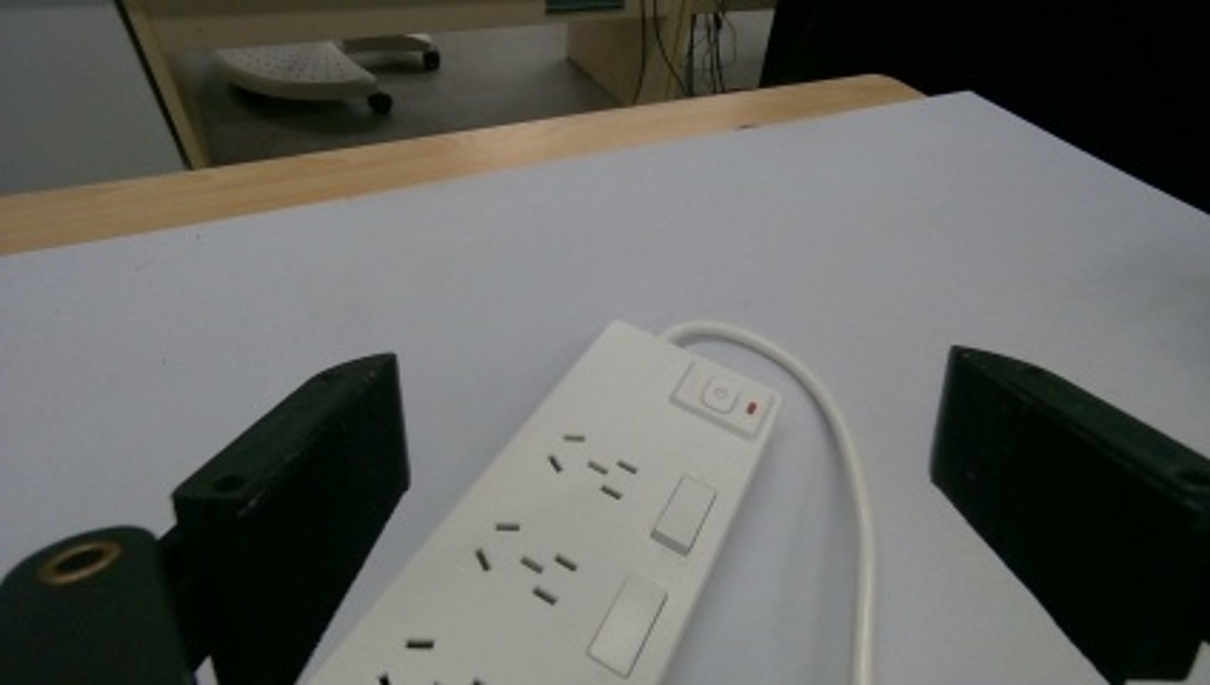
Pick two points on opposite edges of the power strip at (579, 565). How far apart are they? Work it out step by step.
Physical span ≈ 8.5 cm
Edges: (477, 480), (674, 644)
Span in the image = √((674 − 477)² + (644 − 480)²) = 256 px
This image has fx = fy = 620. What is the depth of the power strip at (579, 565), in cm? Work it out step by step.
Depth = focal length × physical span / span in the image = 620 × 8.5 / 256 = 20.6 cm
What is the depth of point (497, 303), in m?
0.323
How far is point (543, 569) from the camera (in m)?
0.200
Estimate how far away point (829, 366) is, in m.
0.316
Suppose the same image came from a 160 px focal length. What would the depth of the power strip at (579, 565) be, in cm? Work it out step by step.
Depth = focal length × physical span / span in the image = 160 × 8.5 / 256 = 5.3 cm
